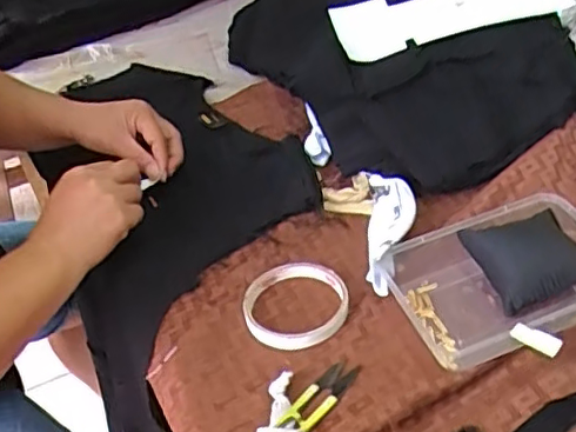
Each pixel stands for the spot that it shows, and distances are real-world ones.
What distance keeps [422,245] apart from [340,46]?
9.09 inches

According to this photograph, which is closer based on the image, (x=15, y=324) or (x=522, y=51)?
(x=15, y=324)

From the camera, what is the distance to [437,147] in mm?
662

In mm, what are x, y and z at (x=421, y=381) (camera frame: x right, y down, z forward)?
(97, 120, 506)

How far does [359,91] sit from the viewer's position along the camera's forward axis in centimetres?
70.2

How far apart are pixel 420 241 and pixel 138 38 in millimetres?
626

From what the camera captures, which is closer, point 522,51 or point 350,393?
point 350,393

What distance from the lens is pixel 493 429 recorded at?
49.1cm

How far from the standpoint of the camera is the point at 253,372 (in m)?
0.531

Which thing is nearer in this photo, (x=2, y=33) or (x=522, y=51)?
(x=522, y=51)

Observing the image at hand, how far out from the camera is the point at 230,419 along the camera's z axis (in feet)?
1.660

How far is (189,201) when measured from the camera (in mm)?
712

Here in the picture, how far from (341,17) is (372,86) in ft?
0.258

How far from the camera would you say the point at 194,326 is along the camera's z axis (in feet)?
1.872

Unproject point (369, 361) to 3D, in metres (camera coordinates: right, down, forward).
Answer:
(0.061, 0.109, 0.525)

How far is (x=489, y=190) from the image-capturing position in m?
0.634

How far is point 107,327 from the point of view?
0.808m

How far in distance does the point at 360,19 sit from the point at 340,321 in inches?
12.78

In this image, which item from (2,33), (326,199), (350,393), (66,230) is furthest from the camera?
(2,33)

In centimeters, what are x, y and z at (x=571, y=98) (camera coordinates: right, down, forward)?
(28.5, -11.8, 68.4)

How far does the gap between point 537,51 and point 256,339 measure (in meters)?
0.410

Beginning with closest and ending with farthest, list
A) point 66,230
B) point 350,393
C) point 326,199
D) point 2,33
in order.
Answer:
1. point 350,393
2. point 66,230
3. point 326,199
4. point 2,33

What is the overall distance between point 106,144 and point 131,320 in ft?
0.700
